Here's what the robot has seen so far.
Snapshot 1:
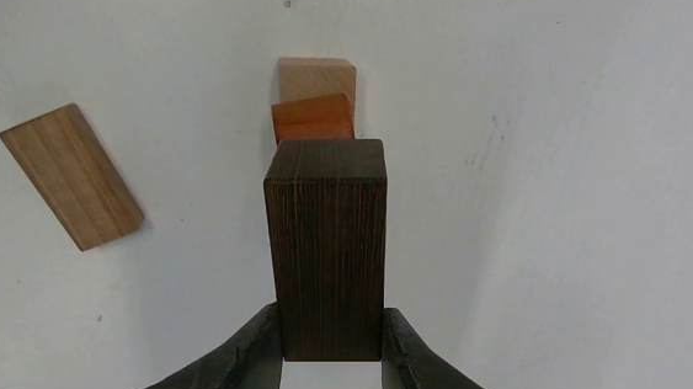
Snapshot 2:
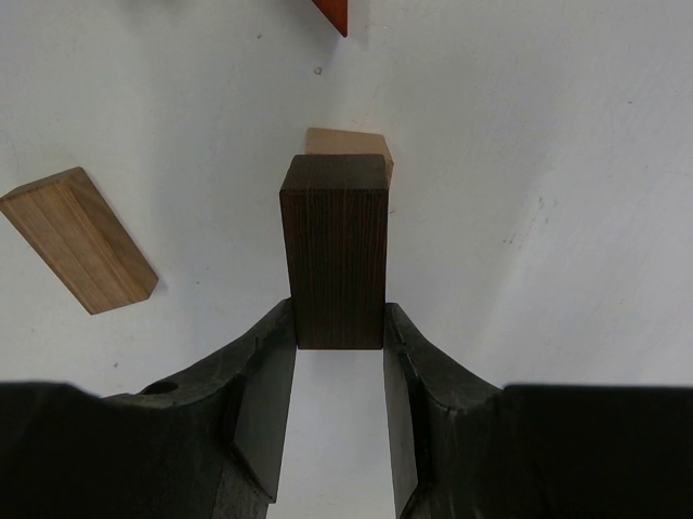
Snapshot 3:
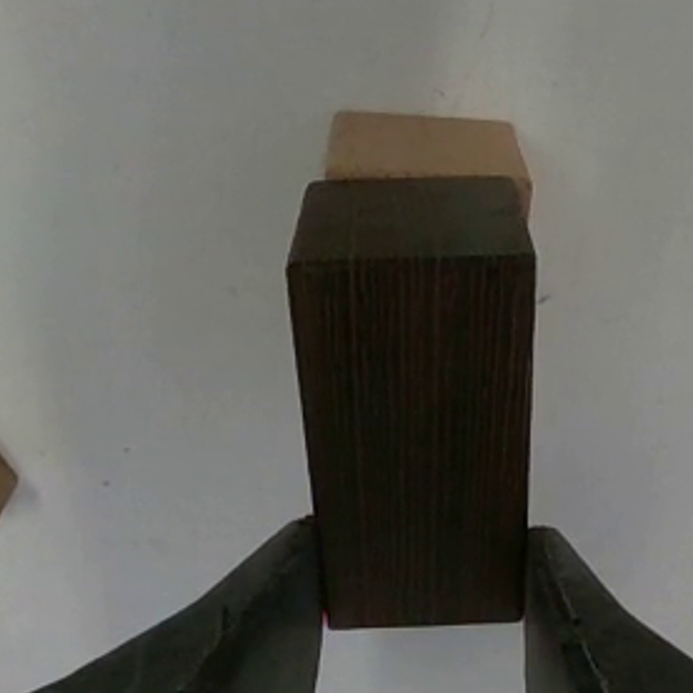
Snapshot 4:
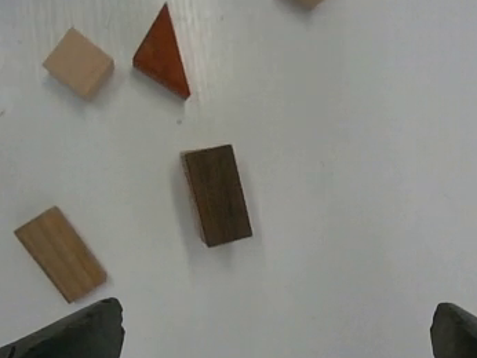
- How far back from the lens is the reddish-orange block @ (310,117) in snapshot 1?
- approximately 0.187 meters
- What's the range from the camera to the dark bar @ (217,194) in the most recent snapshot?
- approximately 0.335 meters
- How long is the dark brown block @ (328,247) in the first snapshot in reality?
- approximately 0.066 meters
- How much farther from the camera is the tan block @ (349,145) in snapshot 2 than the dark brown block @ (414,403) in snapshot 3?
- 0.032 meters
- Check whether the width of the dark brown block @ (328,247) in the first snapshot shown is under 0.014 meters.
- no
